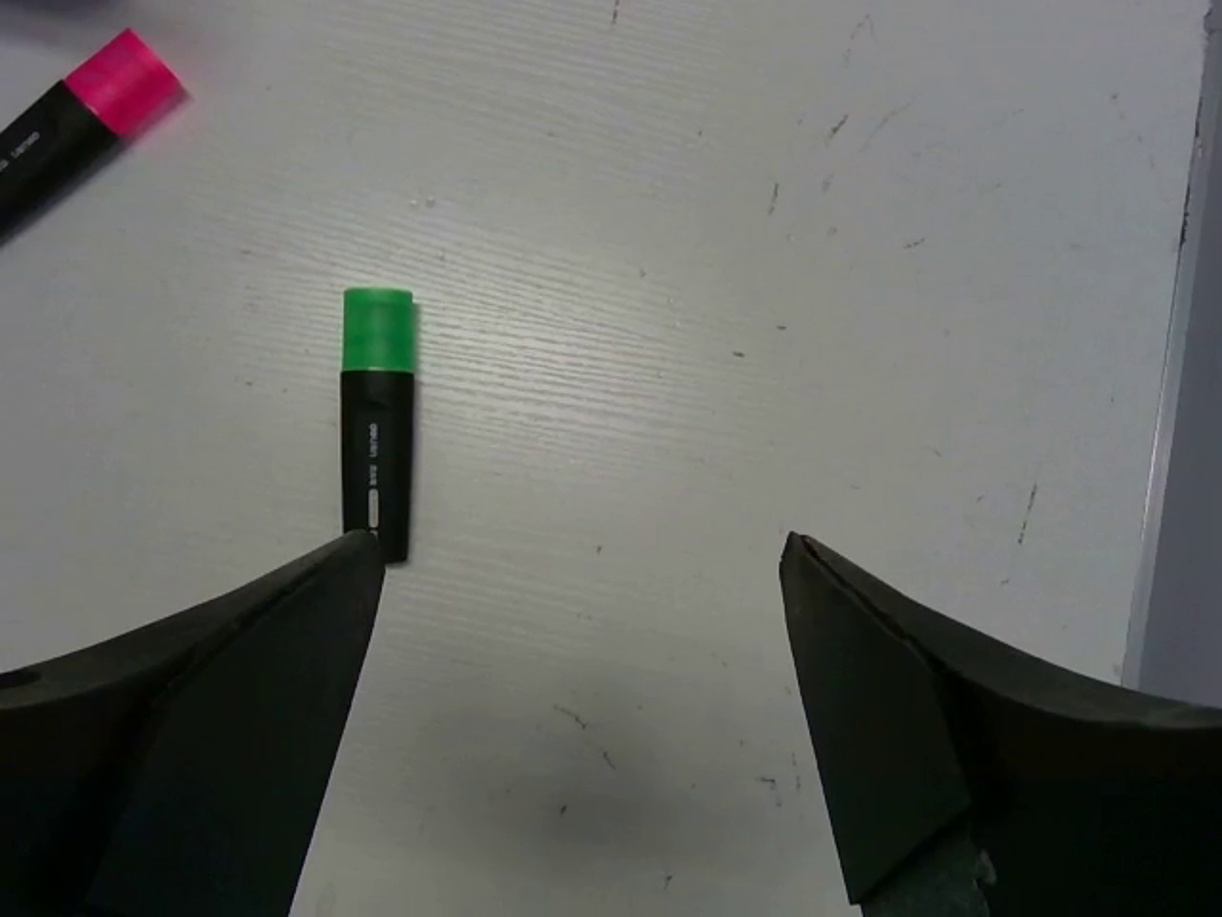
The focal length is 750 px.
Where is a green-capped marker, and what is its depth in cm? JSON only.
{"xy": [379, 316], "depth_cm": 28.2}
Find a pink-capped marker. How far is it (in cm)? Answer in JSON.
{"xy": [121, 90], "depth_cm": 27.7}
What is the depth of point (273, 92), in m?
0.299
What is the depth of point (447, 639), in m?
0.293
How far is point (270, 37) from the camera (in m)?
0.300
